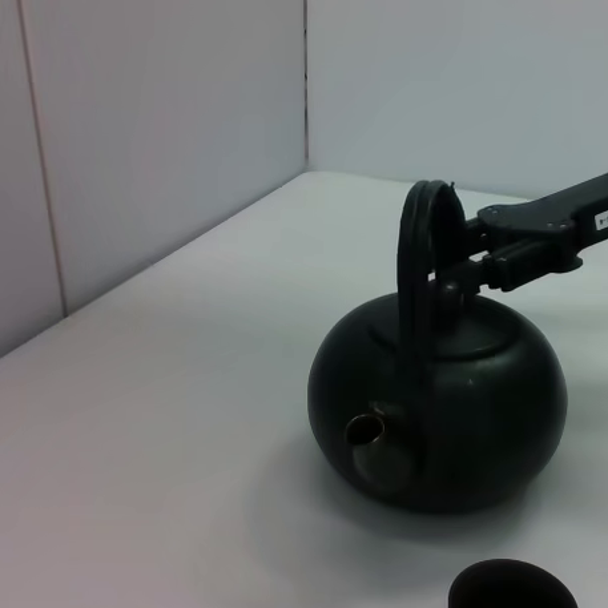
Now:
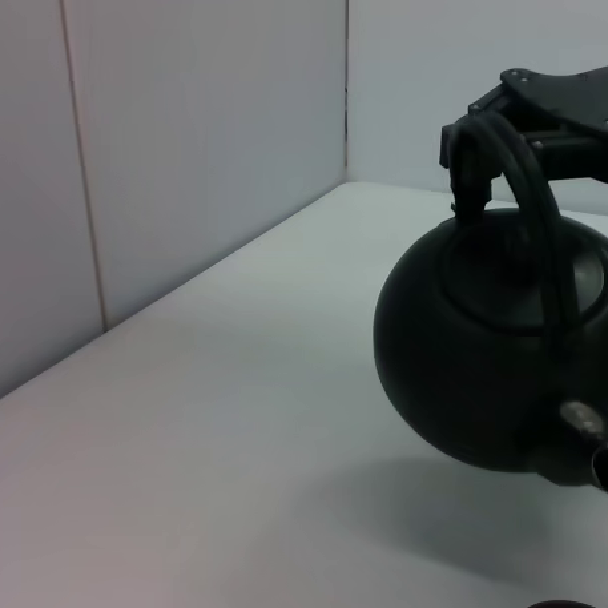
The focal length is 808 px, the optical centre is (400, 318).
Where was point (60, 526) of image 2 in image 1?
[20, 503]
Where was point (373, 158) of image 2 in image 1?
[334, 150]
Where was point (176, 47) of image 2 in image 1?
[135, 36]
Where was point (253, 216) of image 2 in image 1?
[214, 205]
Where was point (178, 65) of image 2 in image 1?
[138, 55]
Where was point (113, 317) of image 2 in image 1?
[73, 301]
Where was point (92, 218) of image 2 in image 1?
[51, 205]
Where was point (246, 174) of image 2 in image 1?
[207, 164]
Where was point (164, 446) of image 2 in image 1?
[123, 427]
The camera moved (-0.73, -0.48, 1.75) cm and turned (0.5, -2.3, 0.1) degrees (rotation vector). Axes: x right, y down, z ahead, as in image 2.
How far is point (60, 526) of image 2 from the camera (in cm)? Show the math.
Match in image 1: (20, 503)
Lens distortion: small
Corrected for the turn = (20, 503) rotated by (-0.5, 2.3, -0.1) degrees = (59, 508)
Shift in y = 508 - 526 = -18 px
Pixels from centre = 508 - 318 = 190 px
Depth = (focal length * move down - pixels from centre * move ahead) / shift = (808 * (-0.48) - 190 * 1.75) / (-18) = (-387.84 - 332.5) / (-18) = -720.34 / (-18) = 40.0 cm
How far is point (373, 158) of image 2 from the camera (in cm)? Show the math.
Match in image 1: (334, 150)
Lens distortion: small
Corrected for the turn = (334, 150) rotated by (-0.5, 2.3, -0.1) degrees = (366, 158)
Shift in x = 366 - 373 = -7 px, too small to triangulate
Estimated depth: about 90.4 cm
